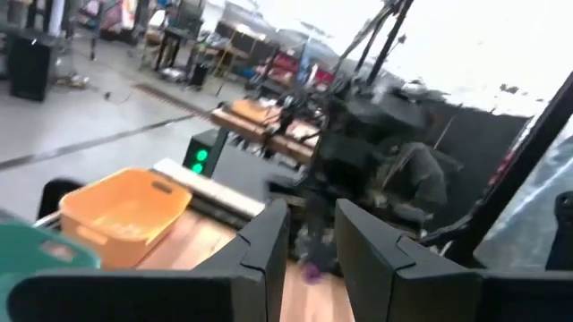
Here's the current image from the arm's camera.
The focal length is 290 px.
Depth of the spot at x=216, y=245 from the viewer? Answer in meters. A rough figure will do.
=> 0.60
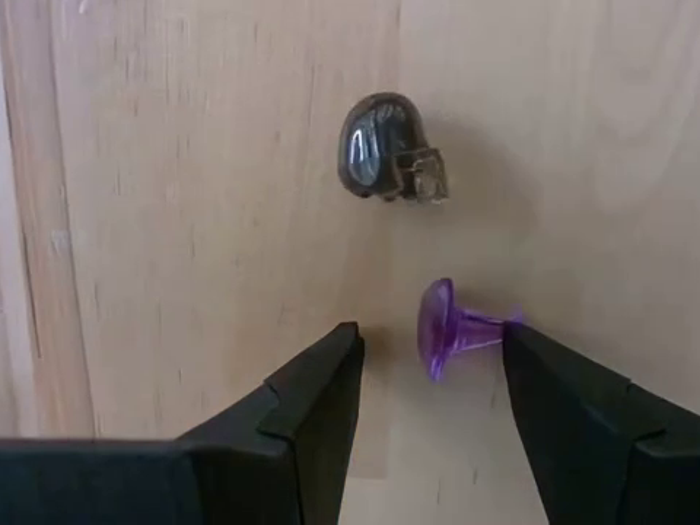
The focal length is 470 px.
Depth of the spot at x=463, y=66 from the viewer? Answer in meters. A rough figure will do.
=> 0.10
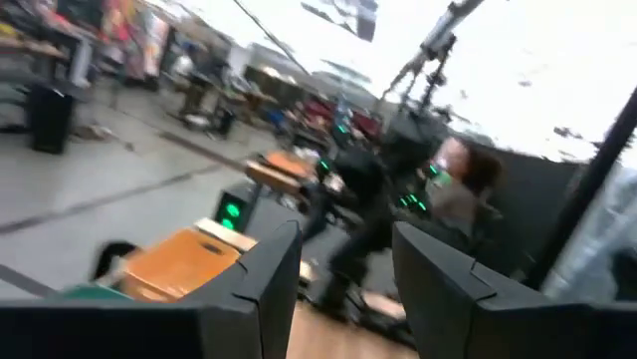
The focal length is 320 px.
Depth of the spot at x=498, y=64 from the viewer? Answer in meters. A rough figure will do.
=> 3.95
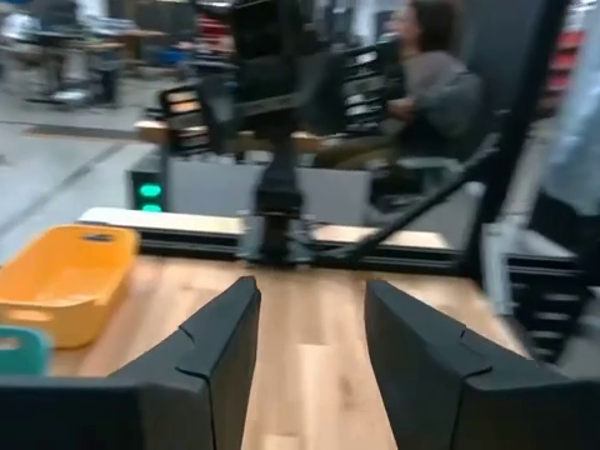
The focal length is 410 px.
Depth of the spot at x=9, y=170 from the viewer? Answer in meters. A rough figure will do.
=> 3.23
